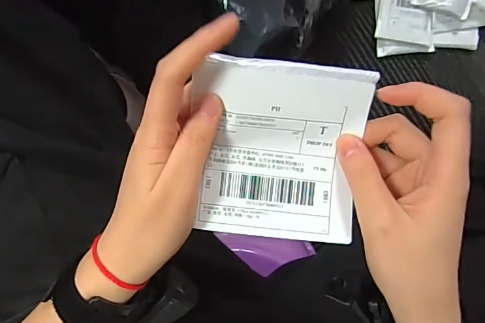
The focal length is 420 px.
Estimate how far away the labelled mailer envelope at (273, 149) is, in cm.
24.3
